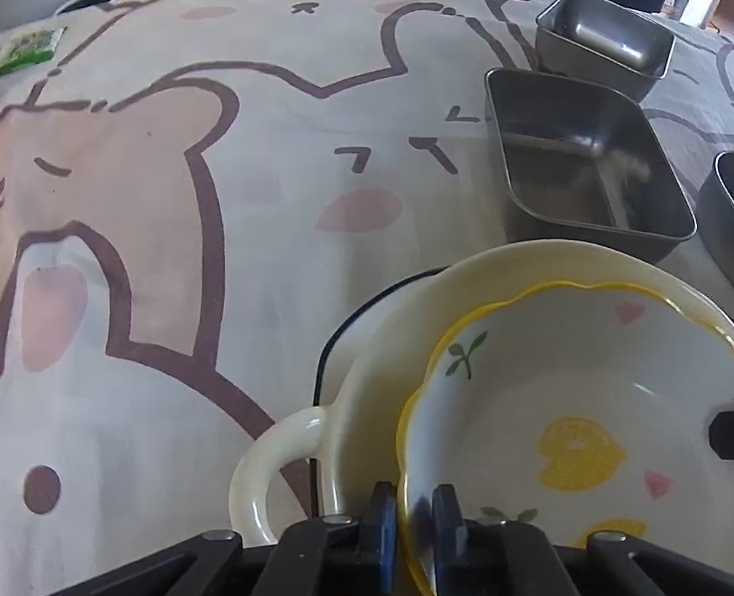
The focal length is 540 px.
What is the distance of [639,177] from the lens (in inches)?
11.88

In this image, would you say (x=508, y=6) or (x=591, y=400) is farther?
(x=508, y=6)

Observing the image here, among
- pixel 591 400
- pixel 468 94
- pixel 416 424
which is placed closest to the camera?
pixel 416 424

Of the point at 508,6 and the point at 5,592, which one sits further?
the point at 508,6

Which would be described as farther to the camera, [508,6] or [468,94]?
[508,6]

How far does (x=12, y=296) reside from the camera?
0.25 m

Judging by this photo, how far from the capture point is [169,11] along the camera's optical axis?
44.2cm

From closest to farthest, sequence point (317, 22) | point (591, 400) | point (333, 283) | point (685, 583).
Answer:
point (685, 583), point (591, 400), point (333, 283), point (317, 22)

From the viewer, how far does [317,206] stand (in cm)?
29.6

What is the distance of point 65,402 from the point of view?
22.2 cm

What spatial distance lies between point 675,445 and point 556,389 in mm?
53

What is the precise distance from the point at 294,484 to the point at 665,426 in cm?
14.8

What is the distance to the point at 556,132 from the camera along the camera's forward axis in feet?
1.11

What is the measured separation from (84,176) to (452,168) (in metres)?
0.23

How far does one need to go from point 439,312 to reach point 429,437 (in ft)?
0.14

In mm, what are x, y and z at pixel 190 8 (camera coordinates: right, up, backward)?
(-169, 278, -444)

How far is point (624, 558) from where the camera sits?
7.5cm

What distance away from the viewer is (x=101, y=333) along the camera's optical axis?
0.798ft

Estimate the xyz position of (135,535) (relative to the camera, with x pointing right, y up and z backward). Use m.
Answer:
(-0.096, -0.092, -0.191)

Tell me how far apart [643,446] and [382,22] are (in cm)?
40.3

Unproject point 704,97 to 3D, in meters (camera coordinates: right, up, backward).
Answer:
(0.317, 0.207, -0.427)

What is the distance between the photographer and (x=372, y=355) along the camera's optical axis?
168 mm

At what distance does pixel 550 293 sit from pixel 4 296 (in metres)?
0.27
